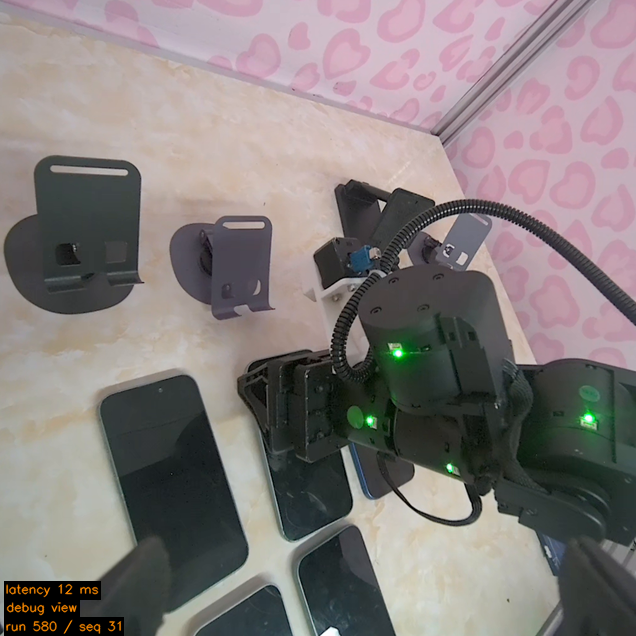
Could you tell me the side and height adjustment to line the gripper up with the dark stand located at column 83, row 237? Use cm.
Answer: 18.1 left / 1.3 up
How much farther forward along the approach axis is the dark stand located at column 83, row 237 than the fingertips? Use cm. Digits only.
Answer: 21.1
